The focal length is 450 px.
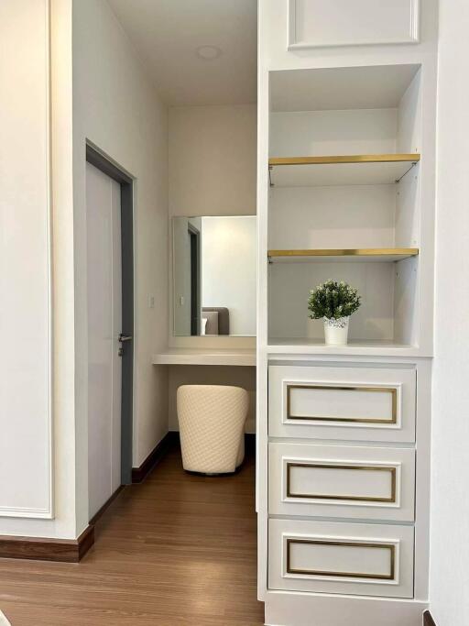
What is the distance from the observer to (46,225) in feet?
6.92

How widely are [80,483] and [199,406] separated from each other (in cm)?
111

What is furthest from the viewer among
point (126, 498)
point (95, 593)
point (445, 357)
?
point (126, 498)

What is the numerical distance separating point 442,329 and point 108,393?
1967 millimetres

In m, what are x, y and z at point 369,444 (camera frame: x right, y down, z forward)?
(0.51, 0.50, 1.71)

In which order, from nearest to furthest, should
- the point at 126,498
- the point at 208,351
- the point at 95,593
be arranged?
the point at 95,593, the point at 126,498, the point at 208,351

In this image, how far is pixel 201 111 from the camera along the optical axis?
12.7 ft

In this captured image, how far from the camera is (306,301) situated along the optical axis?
2.09 metres

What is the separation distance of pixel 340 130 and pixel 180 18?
1.33 metres

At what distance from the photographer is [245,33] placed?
109 inches

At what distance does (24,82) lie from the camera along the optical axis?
2.10 m

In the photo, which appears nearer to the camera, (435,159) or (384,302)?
(435,159)

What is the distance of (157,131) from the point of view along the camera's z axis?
358cm

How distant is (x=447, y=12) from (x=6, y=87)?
6.11 ft

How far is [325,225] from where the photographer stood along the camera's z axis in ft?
6.73

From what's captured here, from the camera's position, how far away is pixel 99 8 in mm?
2422

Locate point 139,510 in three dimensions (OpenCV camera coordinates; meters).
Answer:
(-0.56, 1.17, 2.71)

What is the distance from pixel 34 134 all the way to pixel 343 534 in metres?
2.17

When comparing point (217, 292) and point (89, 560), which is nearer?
point (89, 560)

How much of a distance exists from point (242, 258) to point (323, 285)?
208cm

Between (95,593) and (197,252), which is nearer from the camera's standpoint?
(95,593)

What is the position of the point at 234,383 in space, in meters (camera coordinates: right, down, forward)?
(0.00, 0.61, 3.92)

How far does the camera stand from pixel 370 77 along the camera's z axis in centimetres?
174
